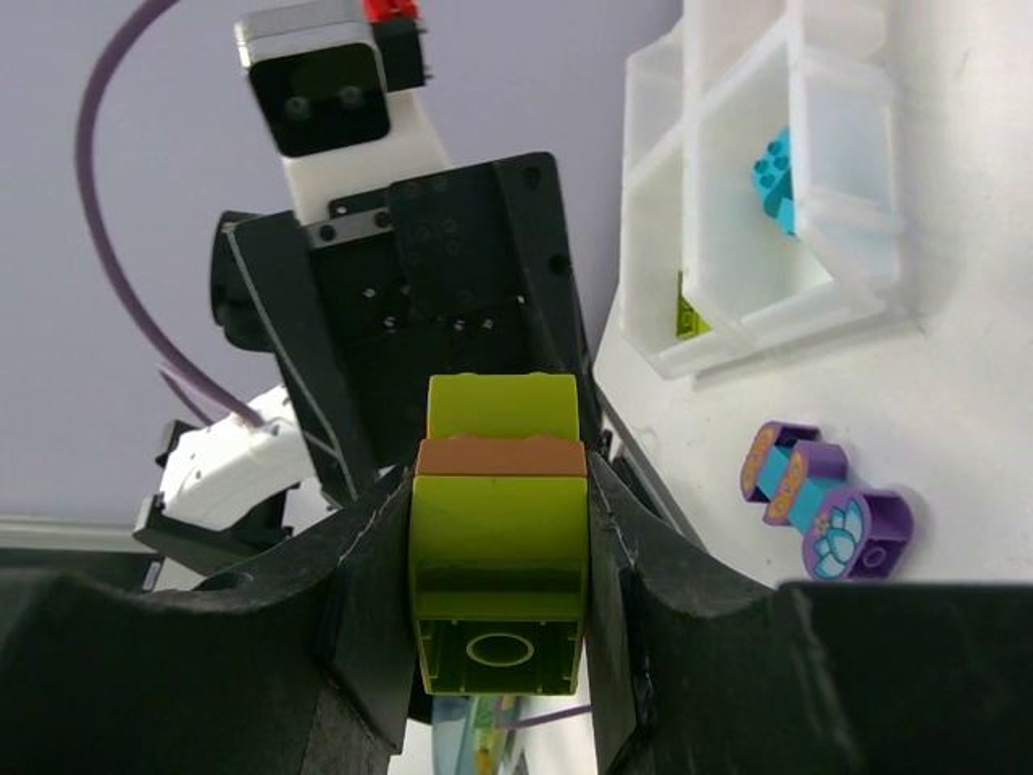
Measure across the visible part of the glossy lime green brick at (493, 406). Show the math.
Actual span ≈ 3.1 cm
Edges: (428, 406), (577, 406)
Span in the image = 577 − 428 = 149 px
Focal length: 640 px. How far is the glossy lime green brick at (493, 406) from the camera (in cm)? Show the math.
Depth = focal length × actual span ÷ span in the image = 640 × 3.1 ÷ 149 = 13.3 cm
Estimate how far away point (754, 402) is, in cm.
49.9
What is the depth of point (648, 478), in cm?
65.0
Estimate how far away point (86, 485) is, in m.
0.805
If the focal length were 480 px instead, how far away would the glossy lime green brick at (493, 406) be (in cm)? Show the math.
Depth = focal length × actual span ÷ span in the image = 480 × 3.1 ÷ 149 = 10.0 cm
